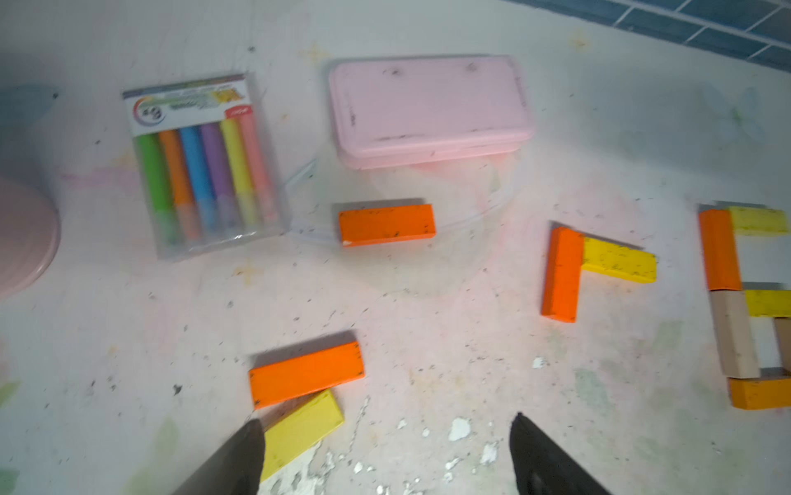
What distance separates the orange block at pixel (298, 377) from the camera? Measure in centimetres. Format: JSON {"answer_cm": 22.4}
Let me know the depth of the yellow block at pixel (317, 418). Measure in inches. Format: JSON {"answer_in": 8.7}
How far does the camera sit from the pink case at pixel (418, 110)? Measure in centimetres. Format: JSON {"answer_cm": 25.1}
